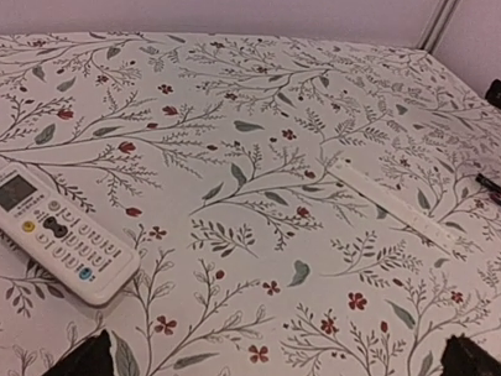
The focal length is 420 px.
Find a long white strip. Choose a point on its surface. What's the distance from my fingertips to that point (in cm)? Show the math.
Where the fingertips would meet: pixel (277, 363), depth ≈ 9.4 cm
Long white strip: pixel (397, 205), depth ≈ 41.0 cm
Forward = object depth − fingertip depth = 41.0 − 9.4 = 31.6 cm
Right of the fingertips ≈ 12.2 cm
Down from the fingertips ≈ 0.4 cm
Total distance = √(forward² + right² + down²) = √(31.6² + 12.2² + 0.4²) = 33.9 cm
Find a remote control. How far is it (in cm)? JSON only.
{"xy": [57, 236], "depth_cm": 24.2}
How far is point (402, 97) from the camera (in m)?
0.617
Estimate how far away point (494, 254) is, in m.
0.398
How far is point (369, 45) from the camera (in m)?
0.747
